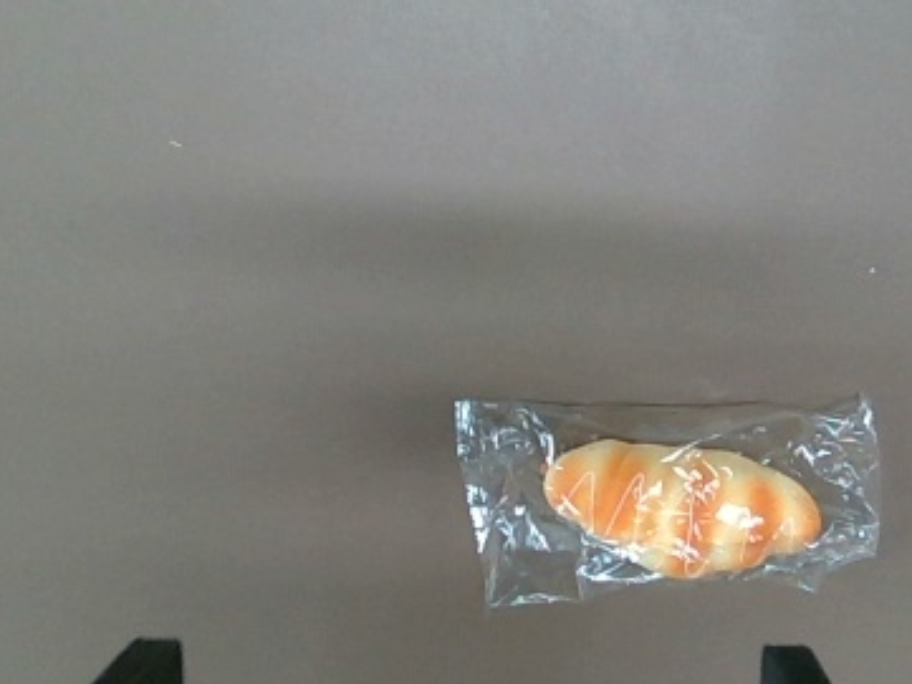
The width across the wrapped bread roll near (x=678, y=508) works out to 6.2 cm.
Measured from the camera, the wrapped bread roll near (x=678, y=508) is 45.0 cm away.
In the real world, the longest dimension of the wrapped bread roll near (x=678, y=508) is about 12.9 cm.
